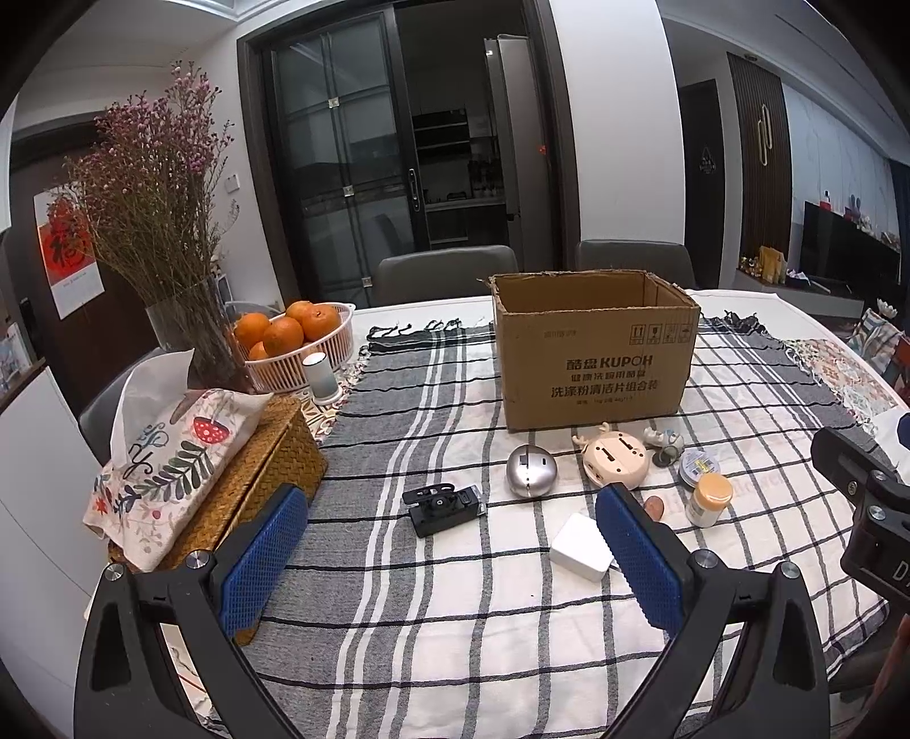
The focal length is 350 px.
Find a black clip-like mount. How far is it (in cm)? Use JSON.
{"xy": [444, 507], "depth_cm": 30.3}
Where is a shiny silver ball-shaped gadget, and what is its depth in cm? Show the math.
Pixel: (531, 470)
Edge pixels: (505, 470), (557, 470)
Size in the image = 557 - 505 = 52 px
Real size ≈ 5.2 cm
Distance = focal length · real size / size in the image = 350 · 5.2 / 52 = 35.0 cm
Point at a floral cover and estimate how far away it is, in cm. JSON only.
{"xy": [180, 464], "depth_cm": 22.8}
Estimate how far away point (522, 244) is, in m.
1.739
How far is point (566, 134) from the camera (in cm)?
119.4
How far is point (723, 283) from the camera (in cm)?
232.5
